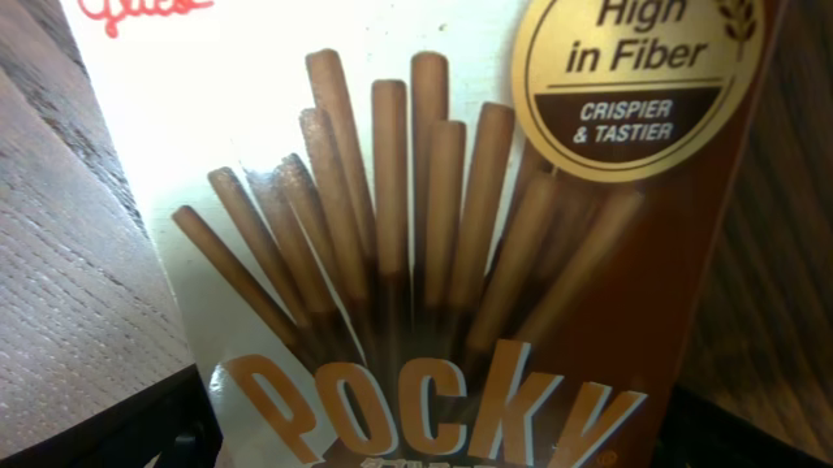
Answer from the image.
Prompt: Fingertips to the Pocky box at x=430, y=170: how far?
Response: roughly 61mm

